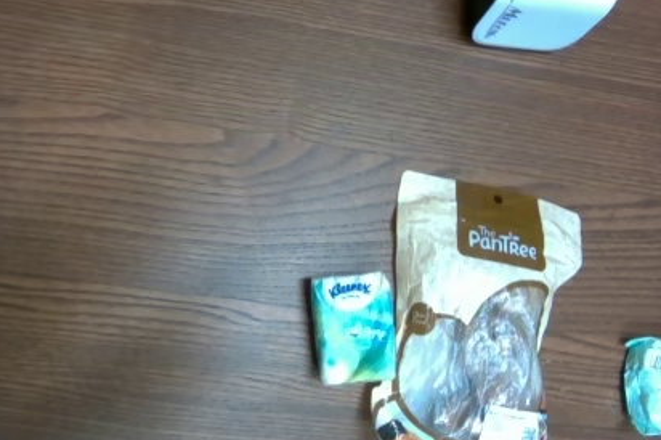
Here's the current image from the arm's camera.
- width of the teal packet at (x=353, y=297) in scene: 5.4 cm.
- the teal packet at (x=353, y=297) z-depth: 36.0 cm.
